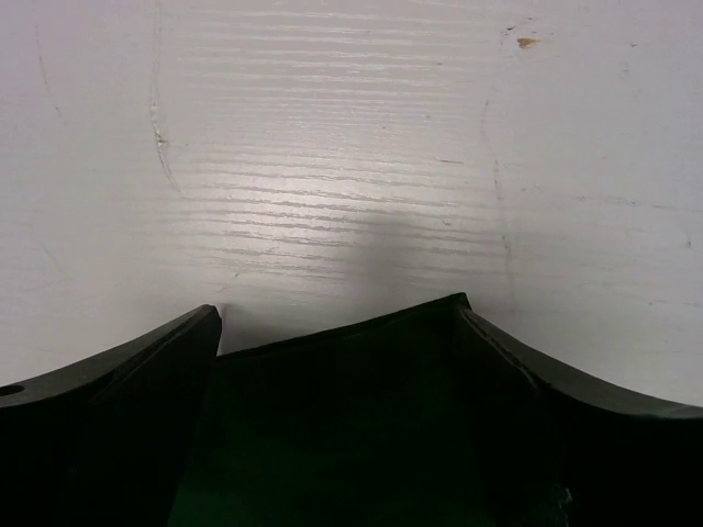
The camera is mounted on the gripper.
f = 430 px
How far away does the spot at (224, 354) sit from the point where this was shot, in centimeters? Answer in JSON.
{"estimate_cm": 15.6}

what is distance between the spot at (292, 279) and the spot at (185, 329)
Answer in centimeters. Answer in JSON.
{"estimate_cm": 4.3}

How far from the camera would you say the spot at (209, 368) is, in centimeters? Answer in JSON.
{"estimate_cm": 14.2}

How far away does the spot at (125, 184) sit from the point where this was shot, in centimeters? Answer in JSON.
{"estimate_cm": 15.3}

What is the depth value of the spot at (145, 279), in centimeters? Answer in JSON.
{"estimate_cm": 15.5}

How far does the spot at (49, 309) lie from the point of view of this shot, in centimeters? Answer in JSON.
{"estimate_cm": 15.7}

